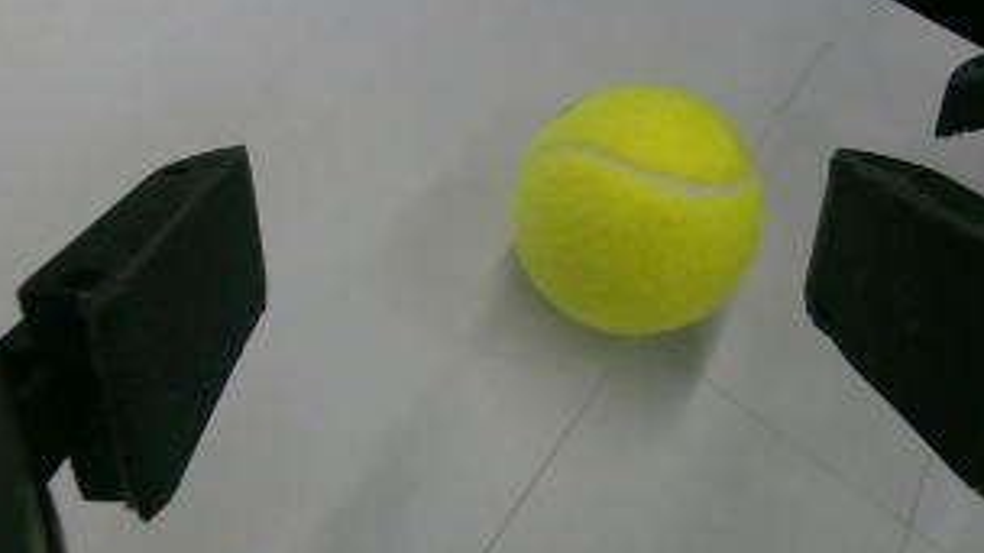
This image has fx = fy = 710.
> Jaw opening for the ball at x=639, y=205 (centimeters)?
Around 6.2 cm.
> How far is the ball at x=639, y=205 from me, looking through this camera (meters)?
Around 0.161 m.
